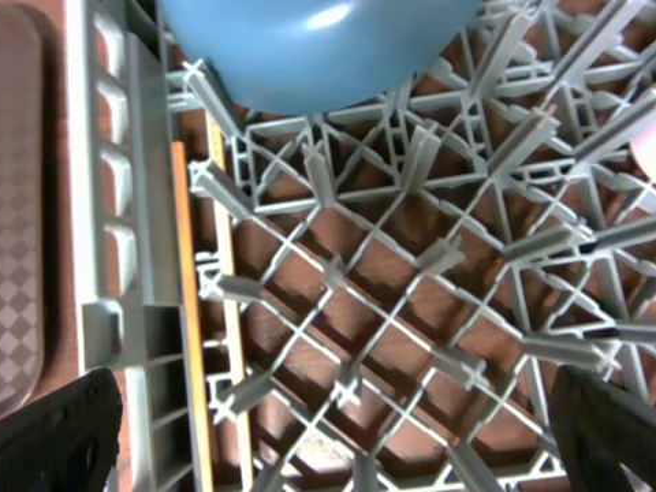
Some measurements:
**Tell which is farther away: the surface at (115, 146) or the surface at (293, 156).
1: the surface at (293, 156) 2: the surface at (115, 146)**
1

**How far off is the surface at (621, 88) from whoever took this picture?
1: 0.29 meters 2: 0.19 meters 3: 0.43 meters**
1

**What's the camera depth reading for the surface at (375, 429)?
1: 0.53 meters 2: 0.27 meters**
2

